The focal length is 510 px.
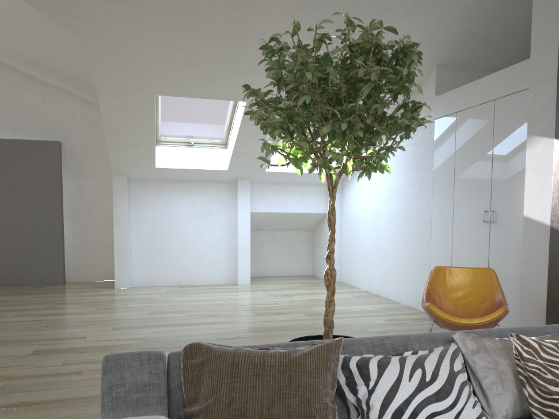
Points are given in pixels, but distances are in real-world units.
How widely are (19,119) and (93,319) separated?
4.37 meters

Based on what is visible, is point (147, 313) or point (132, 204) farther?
point (132, 204)

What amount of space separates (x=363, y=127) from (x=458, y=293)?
8.40ft

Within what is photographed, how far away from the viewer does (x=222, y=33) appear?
518cm

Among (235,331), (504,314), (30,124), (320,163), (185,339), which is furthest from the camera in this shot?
(30,124)

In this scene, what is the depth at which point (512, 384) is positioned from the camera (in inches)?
68.9

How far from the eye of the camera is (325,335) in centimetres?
229

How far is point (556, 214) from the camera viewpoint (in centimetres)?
373

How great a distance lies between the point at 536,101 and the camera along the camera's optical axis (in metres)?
4.03

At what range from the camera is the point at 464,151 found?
5.24 metres

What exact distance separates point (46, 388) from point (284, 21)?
377 centimetres

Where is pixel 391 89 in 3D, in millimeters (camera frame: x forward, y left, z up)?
(2125, -460, 491)

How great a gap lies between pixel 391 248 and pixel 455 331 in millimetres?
4875

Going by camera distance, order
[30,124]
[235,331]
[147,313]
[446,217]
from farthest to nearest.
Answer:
[30,124] > [147,313] > [446,217] > [235,331]

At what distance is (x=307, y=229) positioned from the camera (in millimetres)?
9501

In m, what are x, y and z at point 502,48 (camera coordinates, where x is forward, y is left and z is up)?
(5.64, -2.46, 1.77)

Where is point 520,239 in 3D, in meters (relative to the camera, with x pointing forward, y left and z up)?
(4.36, -2.11, -0.26)

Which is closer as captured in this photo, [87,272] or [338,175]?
[338,175]

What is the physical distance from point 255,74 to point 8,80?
476 centimetres

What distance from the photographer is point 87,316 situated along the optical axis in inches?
226

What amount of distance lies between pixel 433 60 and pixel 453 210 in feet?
5.64

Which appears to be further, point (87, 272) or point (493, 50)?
point (87, 272)

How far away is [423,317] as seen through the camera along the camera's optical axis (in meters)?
5.58
